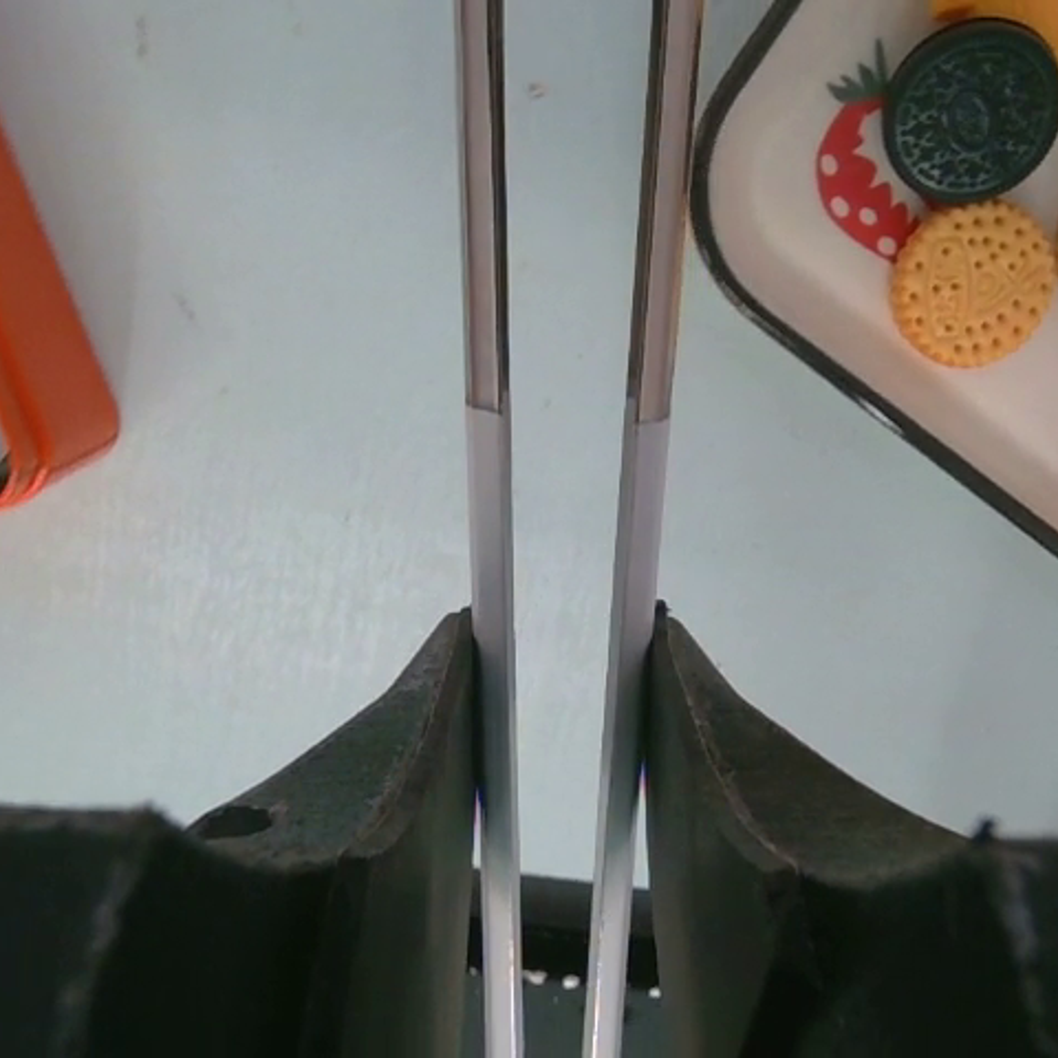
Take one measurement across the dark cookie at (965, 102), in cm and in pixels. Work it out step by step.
True size ≈ 4.5 cm
Endpoints: (914, 51), (1032, 169)
Apparent size = √((1032 − 914)² + (169 − 51)²) = 167 px
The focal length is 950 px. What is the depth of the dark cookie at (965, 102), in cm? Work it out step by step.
Distance from the camera = focal length × true size / apparent size = 950 × 4.5 / 167 = 25.6 cm
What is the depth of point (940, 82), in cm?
24.9
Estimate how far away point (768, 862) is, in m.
0.060
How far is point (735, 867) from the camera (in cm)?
6.3
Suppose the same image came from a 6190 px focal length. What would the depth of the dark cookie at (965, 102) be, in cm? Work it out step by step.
Distance from the camera = focal length × true size / apparent size = 6190 × 4.5 / 167 = 166.8 cm
